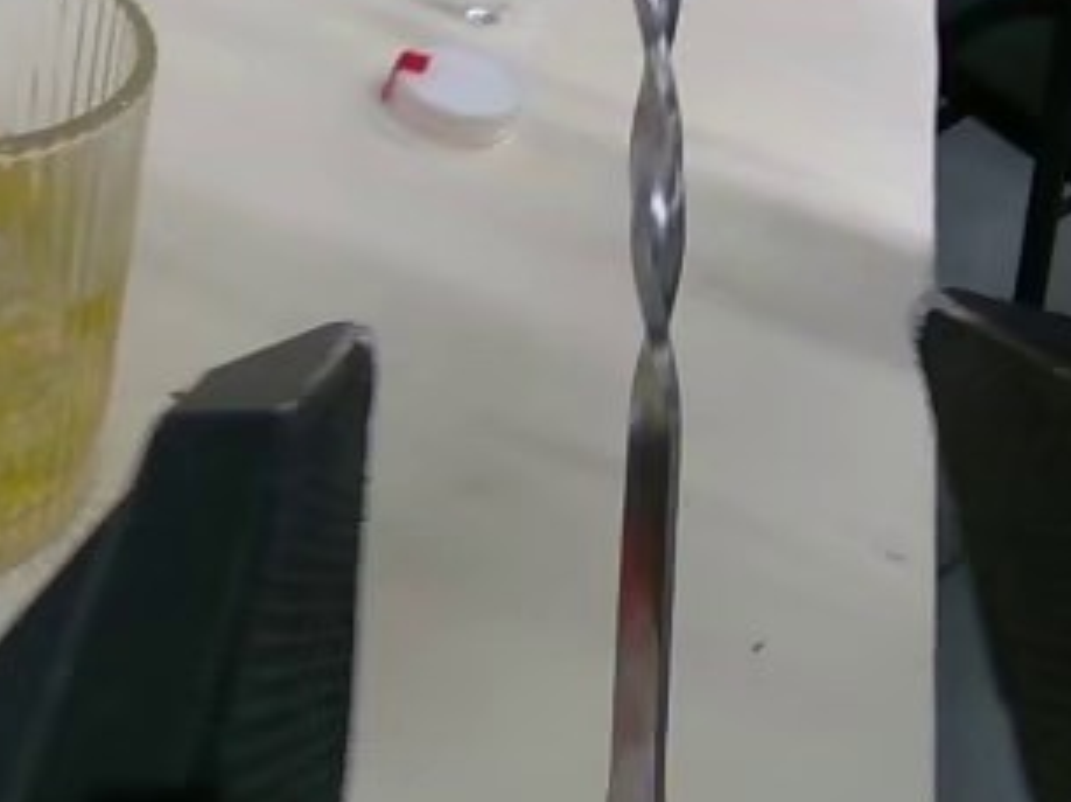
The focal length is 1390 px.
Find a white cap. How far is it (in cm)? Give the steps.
Location: (456, 96)
Endpoints: (390, 74), (516, 116)
Size in the image = √((516 - 390)² + (116 - 74)²) = 133 px
True size ≈ 3.9 cm
Distance = focal length · true size / size in the image = 1390 · 3.9 / 133 = 40.8 cm
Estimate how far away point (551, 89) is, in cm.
44.1
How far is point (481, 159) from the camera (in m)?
0.399
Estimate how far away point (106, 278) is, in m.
0.234
